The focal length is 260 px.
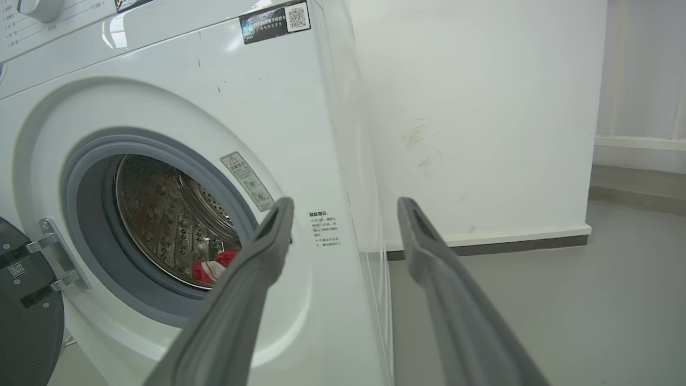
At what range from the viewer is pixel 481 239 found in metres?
0.926

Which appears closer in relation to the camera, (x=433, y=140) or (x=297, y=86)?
(x=297, y=86)

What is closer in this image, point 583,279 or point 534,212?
point 583,279

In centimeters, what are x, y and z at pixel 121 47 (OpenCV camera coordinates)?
(-23.4, -15.2, 27.1)

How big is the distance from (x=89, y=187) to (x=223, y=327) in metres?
0.507

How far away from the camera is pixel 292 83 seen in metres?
0.257

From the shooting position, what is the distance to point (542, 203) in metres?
0.849

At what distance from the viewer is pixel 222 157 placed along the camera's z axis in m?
0.319

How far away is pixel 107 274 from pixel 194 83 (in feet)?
1.301

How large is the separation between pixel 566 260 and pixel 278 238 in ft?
3.536

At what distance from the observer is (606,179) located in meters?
1.124

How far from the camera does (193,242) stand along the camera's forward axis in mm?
722

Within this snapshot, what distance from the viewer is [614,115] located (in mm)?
1071

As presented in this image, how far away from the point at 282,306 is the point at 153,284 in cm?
28.9

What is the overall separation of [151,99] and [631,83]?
63.32 inches

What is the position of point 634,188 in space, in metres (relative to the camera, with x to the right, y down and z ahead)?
(1.187, -0.004, 1.007)

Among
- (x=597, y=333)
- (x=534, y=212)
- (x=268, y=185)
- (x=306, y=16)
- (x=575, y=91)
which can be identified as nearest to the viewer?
(x=306, y=16)

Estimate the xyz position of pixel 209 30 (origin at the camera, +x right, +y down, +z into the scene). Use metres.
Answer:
(-0.128, -0.155, 0.252)

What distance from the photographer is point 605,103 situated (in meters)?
1.045

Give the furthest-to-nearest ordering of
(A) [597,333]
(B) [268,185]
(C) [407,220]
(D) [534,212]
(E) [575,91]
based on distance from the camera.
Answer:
(D) [534,212] > (E) [575,91] > (A) [597,333] > (B) [268,185] > (C) [407,220]

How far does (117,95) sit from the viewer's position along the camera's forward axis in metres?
0.306

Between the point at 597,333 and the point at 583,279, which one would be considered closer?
the point at 597,333

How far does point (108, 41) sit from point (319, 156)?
26.0 centimetres
